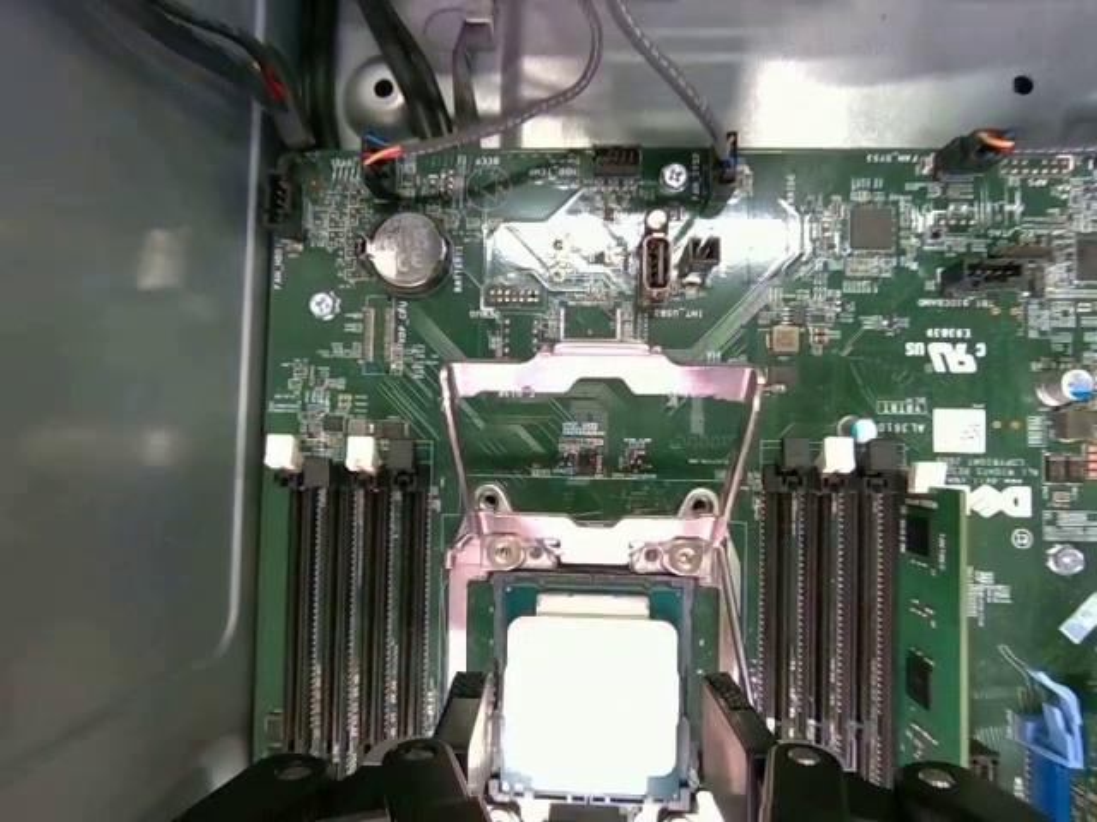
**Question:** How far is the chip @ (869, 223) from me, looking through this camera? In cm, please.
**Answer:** 17.9 cm from the camera.

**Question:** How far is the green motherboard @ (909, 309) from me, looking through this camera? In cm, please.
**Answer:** 17.8 cm from the camera.

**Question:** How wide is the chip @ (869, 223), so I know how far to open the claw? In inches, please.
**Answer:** The chip @ (869, 223): about 0.4 in.

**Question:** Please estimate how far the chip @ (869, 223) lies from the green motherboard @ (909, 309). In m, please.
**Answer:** That's roughly 0.025 m.

